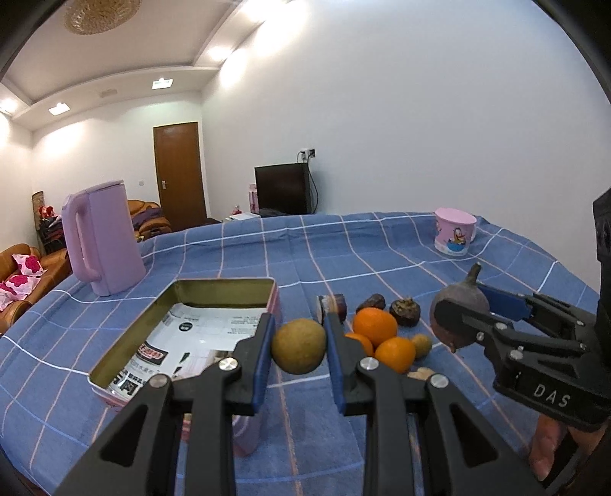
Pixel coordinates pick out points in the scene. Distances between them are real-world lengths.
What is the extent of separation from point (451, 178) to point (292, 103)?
1.441 metres

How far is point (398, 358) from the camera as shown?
0.175 m

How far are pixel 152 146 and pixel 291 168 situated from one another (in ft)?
10.546

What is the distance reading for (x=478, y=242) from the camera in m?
0.431

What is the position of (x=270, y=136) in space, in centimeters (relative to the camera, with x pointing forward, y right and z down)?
(206.2, -28.4, -123.6)

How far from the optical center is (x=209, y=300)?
0.993ft

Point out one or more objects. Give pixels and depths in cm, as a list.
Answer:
- lilac kettle (101, 238): 31.5 cm
- open pink tin (133, 345): 19.4 cm
- round tan fruit (298, 345): 9.4 cm
- small tan fruit (421, 346): 19.2 cm

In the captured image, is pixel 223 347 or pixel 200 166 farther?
pixel 200 166

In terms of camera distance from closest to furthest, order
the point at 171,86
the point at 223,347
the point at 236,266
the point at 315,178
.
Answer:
the point at 223,347 → the point at 236,266 → the point at 315,178 → the point at 171,86

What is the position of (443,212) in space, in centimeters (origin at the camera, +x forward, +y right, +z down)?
(44.5, 32.6, -11.0)

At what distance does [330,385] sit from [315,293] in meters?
0.163

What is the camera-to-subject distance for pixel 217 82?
2698 millimetres

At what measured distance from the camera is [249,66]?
196.4 cm

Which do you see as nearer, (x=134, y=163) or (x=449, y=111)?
(x=449, y=111)

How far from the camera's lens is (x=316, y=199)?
71.92 inches

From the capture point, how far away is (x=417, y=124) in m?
0.971

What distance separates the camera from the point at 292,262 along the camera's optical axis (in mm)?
438

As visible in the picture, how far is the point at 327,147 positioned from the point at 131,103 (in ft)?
12.747
